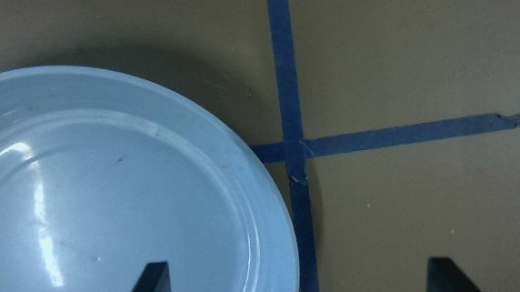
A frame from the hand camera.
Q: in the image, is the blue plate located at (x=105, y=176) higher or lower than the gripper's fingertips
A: higher
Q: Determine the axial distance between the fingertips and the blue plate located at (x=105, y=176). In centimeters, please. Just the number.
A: 4.3
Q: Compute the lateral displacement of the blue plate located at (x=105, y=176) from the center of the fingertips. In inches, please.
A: left by 3.5
